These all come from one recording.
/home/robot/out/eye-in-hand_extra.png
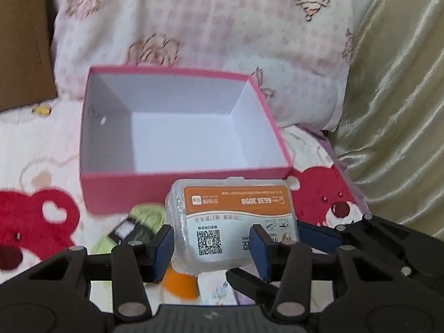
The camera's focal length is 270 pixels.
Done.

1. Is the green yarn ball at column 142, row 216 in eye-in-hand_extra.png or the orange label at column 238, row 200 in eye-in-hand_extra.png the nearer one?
orange label
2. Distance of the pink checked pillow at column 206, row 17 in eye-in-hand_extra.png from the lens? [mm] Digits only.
419
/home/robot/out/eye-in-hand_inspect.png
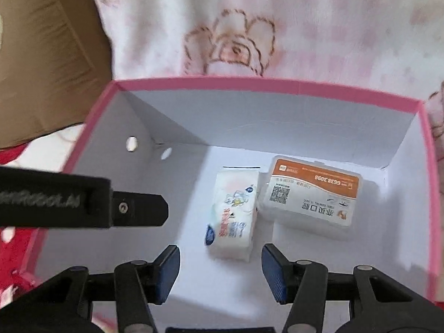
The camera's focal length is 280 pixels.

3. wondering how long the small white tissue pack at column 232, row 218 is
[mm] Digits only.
88
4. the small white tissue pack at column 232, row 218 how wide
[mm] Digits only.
41
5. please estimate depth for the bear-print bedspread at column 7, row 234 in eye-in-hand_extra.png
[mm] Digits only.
288
